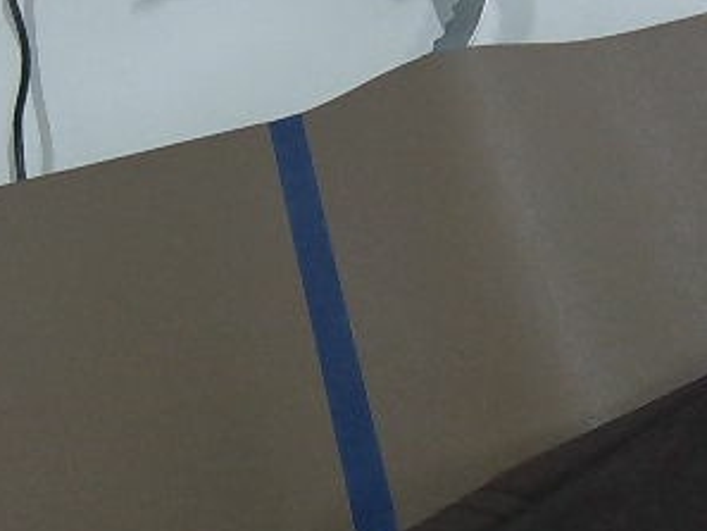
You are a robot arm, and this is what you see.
Please tell me whether the spot at pixel [217, 529] or the spot at pixel [601, 115] is farther from the camera.

The spot at pixel [601, 115]

quick check: the spot at pixel [20, 175] or the spot at pixel [274, 327] closer to cam?

The spot at pixel [274, 327]

Can you tell if the spot at pixel [322, 94] is closer to the camera than the spot at pixel [105, 370]? Write 1 for yes and 0 for no.

0

What distance is the spot at pixel [15, 434] from the camera at?

28.9 centimetres

